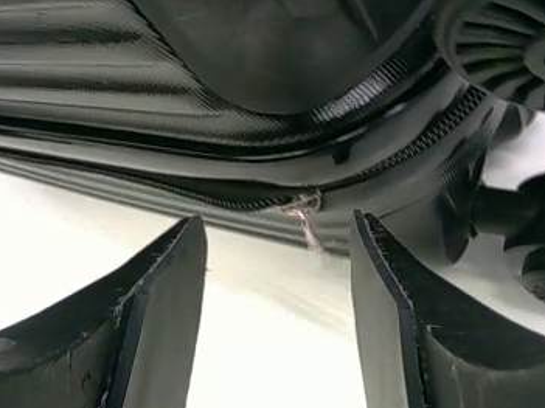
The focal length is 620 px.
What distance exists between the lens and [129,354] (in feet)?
0.273

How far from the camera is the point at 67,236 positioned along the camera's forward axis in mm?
365

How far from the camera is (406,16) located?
0.138 m

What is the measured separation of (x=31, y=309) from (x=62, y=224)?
5.1 cm

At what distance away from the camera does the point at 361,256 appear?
12.1 cm

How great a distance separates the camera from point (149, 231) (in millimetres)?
342

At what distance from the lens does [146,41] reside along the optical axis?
0.407 feet

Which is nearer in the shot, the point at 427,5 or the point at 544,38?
the point at 544,38

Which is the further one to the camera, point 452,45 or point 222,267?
point 222,267

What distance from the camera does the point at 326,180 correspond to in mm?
159

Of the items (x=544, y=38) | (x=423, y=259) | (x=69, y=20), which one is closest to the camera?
(x=544, y=38)

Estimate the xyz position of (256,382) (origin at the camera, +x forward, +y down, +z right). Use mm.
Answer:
(277, 78, -7)

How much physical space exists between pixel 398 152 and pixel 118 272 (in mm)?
81

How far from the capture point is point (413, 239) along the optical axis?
0.782 ft

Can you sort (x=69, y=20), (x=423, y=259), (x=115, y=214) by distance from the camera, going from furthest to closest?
(x=115, y=214)
(x=423, y=259)
(x=69, y=20)

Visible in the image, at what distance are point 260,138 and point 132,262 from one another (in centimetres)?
5.0

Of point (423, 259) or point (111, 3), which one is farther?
point (423, 259)

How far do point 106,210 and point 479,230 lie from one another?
0.705ft

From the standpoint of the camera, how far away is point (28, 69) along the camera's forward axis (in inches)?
6.56

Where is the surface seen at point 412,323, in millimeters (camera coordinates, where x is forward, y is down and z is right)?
(84, 16, 19)

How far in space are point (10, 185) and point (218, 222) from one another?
0.575 ft

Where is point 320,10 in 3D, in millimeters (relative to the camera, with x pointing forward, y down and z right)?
(119, -38, 9)

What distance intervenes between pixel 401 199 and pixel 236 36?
9.3 centimetres
